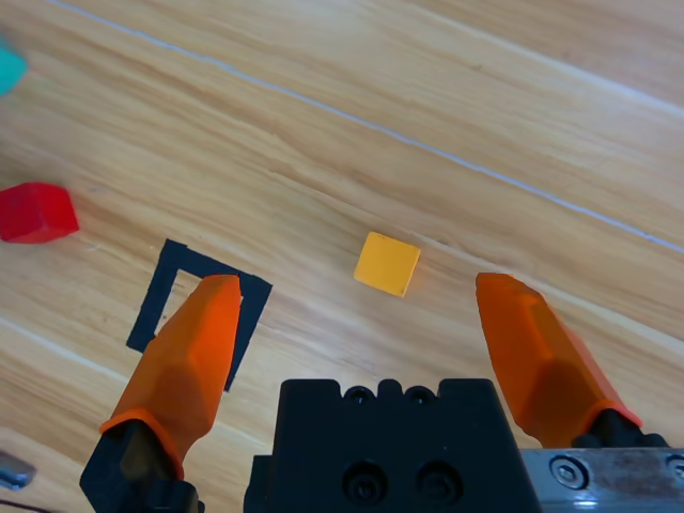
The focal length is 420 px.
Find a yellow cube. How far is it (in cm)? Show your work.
Position in the image: (387, 263)
Edge pixels: (361, 254), (413, 274)
Size in the image = √((413 - 361)² + (274 - 254)²) = 56 px
Real size ≈ 4.1 cm
Distance = focal length × real size / size in the image = 420 × 4.1 / 56 = 30.7 cm
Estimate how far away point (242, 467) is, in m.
0.365
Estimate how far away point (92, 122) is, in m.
0.368
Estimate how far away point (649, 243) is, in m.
0.326
